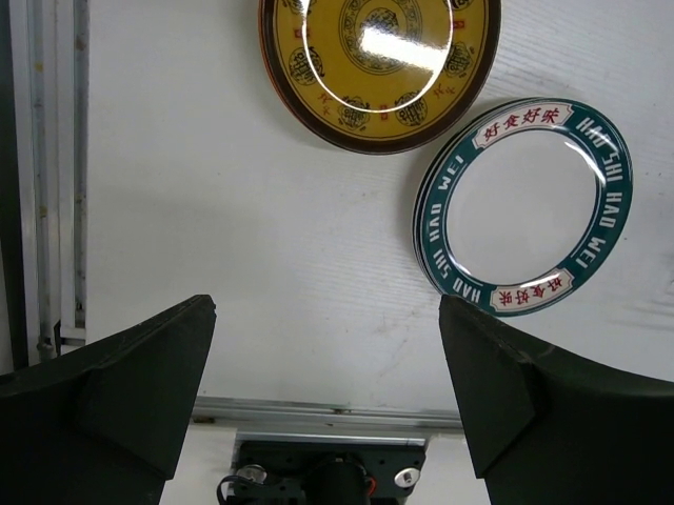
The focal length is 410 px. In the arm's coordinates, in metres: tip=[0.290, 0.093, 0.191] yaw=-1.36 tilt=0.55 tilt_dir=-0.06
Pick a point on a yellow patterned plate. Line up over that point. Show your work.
Yellow patterned plate: at (377, 76)
Where the gripper would land: (294, 196)
Gap right in the picture ≈ 0.057 m
Gap up in the picture ≈ 0.084 m
Picture right, in the arm's axes = (cos(yaw), sin(yaw)) = (cos(-1.36), sin(-1.36)) = (0.209, -0.978)
Picture up, in the arm's axes = (-sin(yaw), cos(yaw)) = (0.978, 0.209)
Move = gap right × picture right + gap up × picture up = 0.057 × (0.209, -0.978) + 0.084 × (0.978, 0.209) = (0.094, -0.038) m
New position = tip + move = (0.290, 0.093) + (0.094, -0.038) = (0.384, 0.055) m
Length of the move = √(0.094² + (-0.038)²) = 0.101 m
Lined up before the move (within 0.02 m)? 0.101 ≥ 0.02, so no
